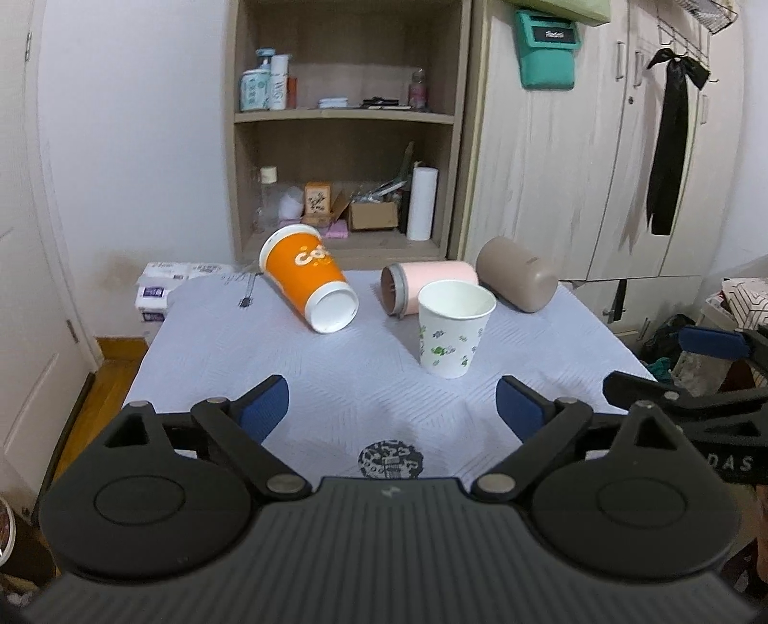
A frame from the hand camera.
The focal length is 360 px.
the orange paper cup located at (294, 258) width estimate: 7 centimeters
measured depth of the orange paper cup located at (294, 258): 41 centimeters
